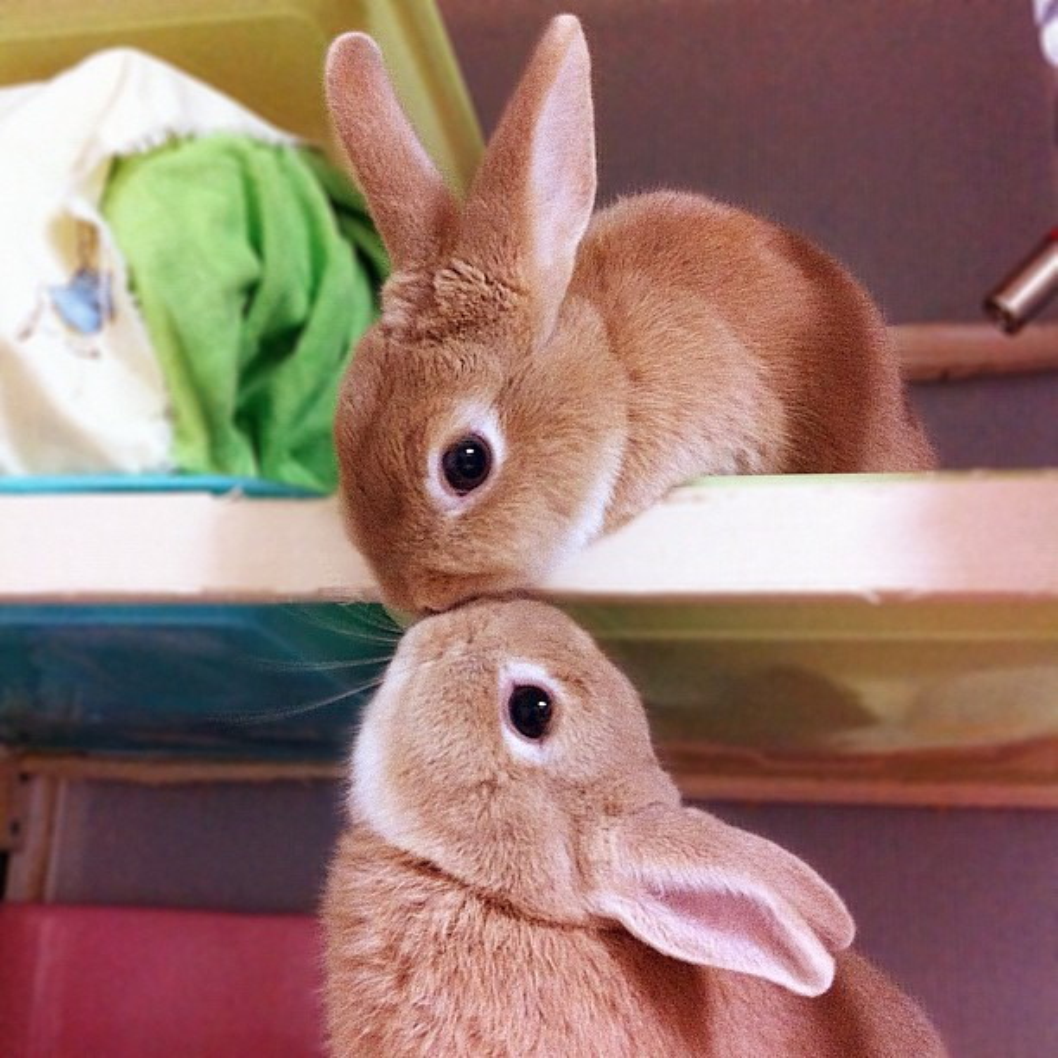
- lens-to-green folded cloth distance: 0.53 m
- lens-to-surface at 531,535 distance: 0.36 m
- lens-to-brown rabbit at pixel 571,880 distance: 0.35 m
